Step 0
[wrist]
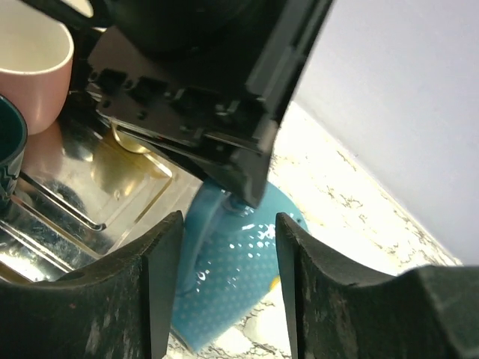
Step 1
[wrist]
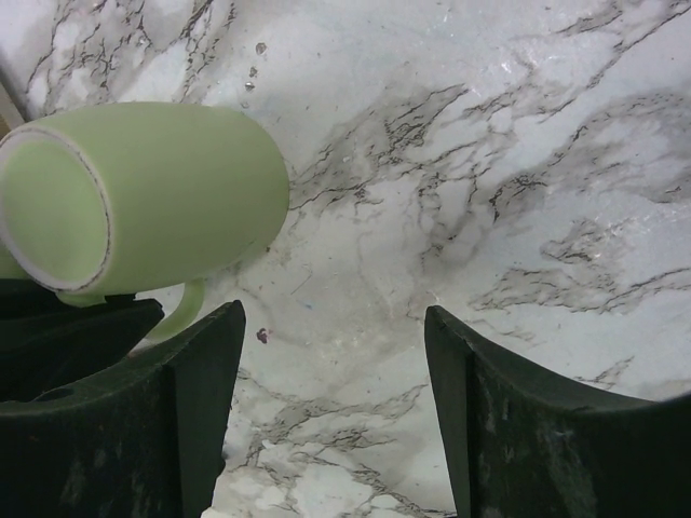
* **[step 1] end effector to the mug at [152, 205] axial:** 26 mm
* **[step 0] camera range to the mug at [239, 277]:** 160 mm
